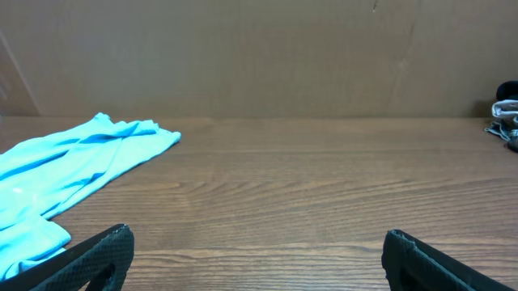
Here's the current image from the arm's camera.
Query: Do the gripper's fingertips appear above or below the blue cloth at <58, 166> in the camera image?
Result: Below.
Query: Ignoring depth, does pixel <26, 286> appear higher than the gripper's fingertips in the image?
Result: No.
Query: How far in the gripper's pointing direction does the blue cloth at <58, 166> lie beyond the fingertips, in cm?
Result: 27.6 cm.
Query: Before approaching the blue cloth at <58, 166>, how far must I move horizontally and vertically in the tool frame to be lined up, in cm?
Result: Left: 31.1 cm, down: 13.3 cm.
